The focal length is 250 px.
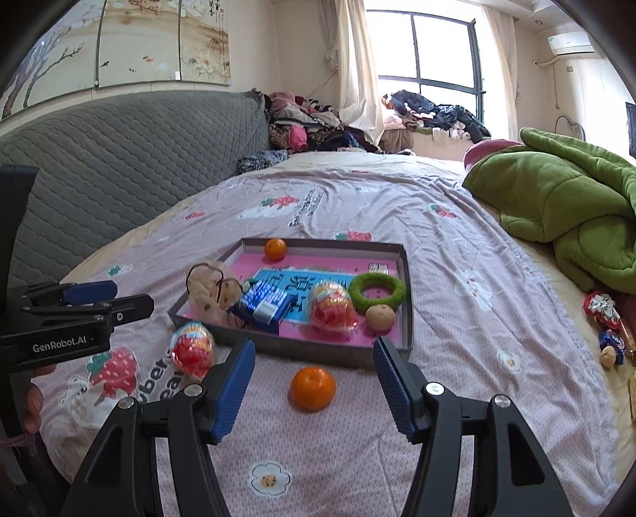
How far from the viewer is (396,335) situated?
0.26 metres

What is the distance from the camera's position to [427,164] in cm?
114.5

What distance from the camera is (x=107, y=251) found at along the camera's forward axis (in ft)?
1.75

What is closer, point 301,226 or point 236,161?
point 301,226

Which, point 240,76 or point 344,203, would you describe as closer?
point 344,203

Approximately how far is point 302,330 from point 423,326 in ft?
0.48

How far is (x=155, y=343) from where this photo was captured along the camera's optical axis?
27.5 centimetres

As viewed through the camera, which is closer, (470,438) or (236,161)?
(470,438)

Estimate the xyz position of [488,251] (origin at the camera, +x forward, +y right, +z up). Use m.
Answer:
(0.399, 0.346, 0.055)

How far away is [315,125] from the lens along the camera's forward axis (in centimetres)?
174.3

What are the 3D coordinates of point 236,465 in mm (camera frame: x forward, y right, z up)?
(151, -66, -156)

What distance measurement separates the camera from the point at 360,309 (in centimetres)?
29.4

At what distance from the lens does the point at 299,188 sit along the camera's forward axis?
0.77m

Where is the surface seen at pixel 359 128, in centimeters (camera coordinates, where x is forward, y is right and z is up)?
(197.7, 41.5, 142.3)

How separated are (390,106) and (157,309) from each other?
2957 mm

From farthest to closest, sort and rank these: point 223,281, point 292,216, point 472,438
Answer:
point 292,216 > point 223,281 > point 472,438

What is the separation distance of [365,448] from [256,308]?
189mm

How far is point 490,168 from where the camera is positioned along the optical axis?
54.9cm

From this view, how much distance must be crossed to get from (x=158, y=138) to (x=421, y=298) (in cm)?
110.5

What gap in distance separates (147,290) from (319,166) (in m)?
1.02

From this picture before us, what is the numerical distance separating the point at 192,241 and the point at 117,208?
0.44 meters

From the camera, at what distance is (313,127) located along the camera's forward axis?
1744 mm

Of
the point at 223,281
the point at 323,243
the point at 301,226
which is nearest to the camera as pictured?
the point at 223,281
